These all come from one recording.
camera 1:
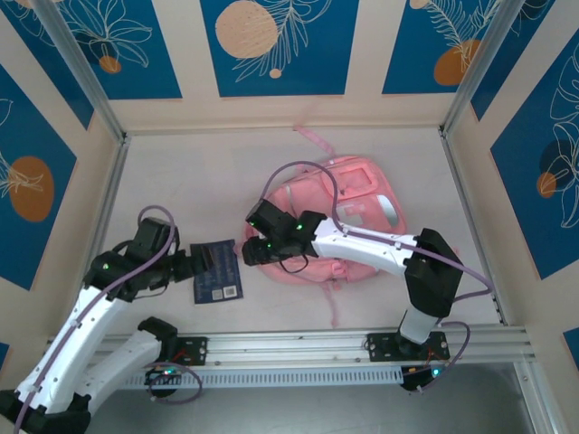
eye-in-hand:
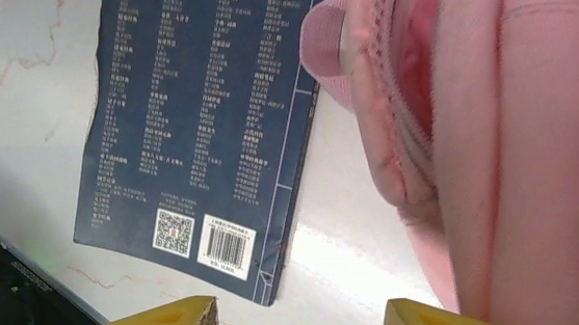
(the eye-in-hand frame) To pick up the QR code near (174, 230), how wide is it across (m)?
I'd estimate 0.023 m.

